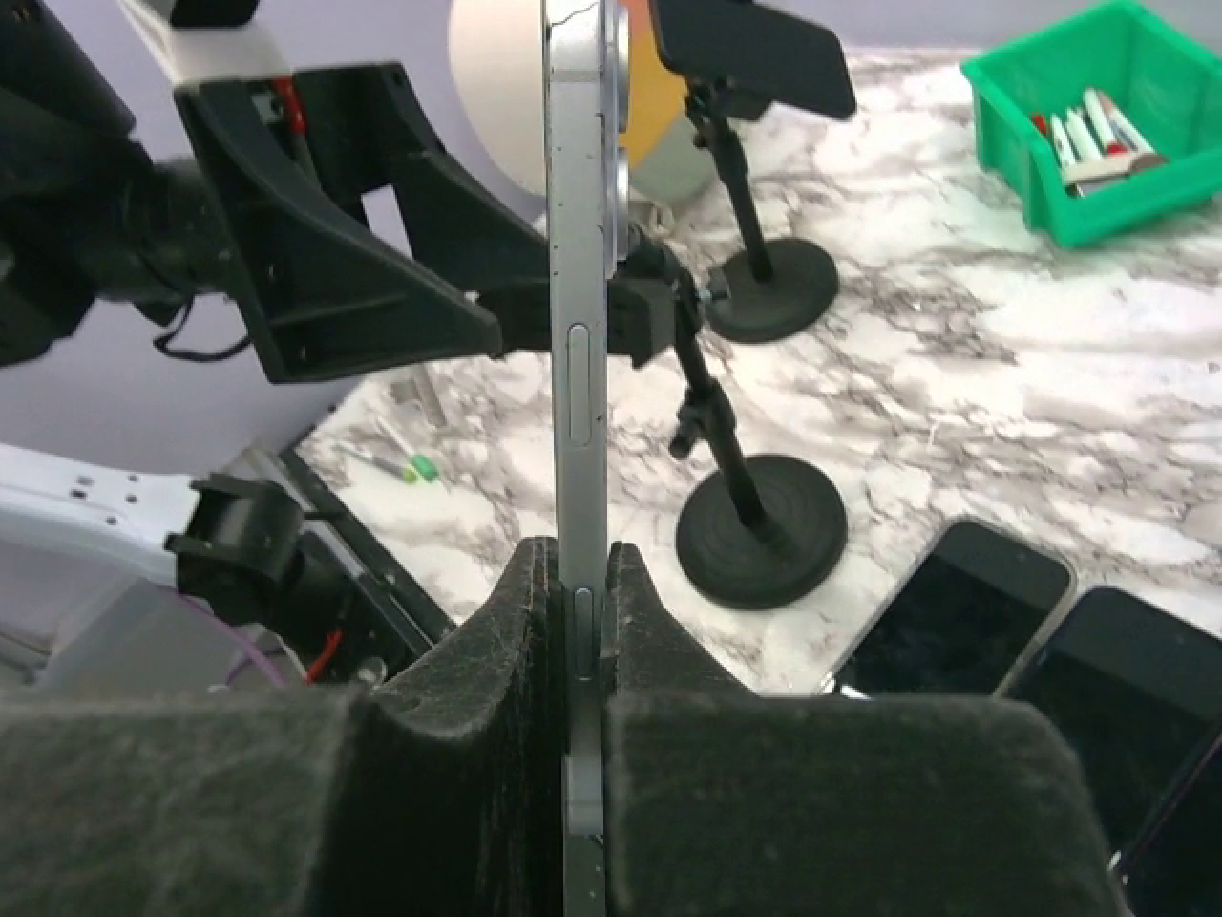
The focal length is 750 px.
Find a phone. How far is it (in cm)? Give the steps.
Position in the image: (951, 631)
Endpoints: (899, 589), (1005, 673)
Size in the image = √((1005 - 899)² + (673 - 589)²) = 135 px
True size ≈ 6.9 cm
Depth = focal length × true size / size in the image = 750 × 6.9 / 135 = 38.3 cm
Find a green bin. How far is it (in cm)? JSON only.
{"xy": [1117, 48], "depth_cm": 55.7}
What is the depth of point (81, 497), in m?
0.473
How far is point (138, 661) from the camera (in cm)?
67.2
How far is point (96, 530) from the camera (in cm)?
47.0
